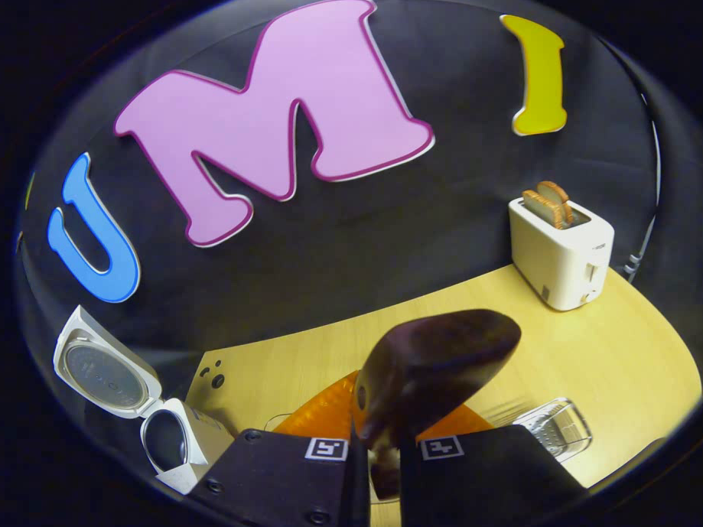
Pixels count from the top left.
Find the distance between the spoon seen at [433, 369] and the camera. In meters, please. 0.050m.
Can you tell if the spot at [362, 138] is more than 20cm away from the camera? Yes.
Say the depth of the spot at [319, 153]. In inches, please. 10.4in.
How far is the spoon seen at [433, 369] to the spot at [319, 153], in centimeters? 28.2cm.
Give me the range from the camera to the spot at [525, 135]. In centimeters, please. 27.6cm.
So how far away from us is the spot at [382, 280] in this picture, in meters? 0.463m.
